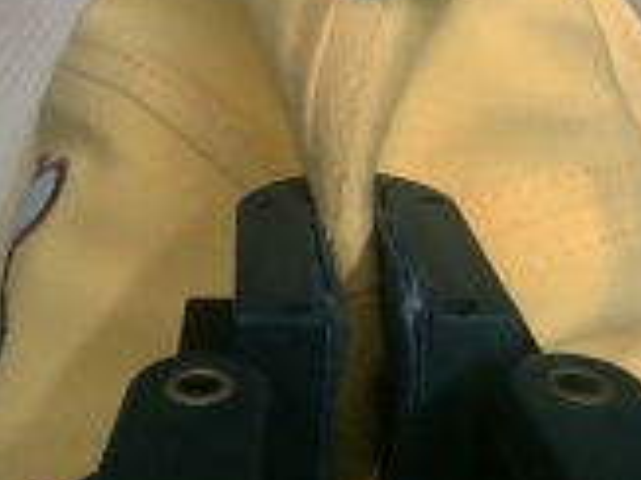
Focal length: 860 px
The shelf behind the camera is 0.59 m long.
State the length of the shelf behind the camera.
0.59 m
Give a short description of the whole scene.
A close-up shows yellow fabric with stitched seams filling most of the view, with a fold of it between two black gripper fingers. Part of a pale design with a dark outline is visible on the fabric at the left edge.
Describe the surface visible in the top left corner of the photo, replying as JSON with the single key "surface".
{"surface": "pale, greyish, plain"}
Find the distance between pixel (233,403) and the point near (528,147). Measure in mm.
89
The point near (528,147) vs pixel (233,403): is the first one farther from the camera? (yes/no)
Yes
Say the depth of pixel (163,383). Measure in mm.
73
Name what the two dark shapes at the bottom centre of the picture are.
Black gripper fingers
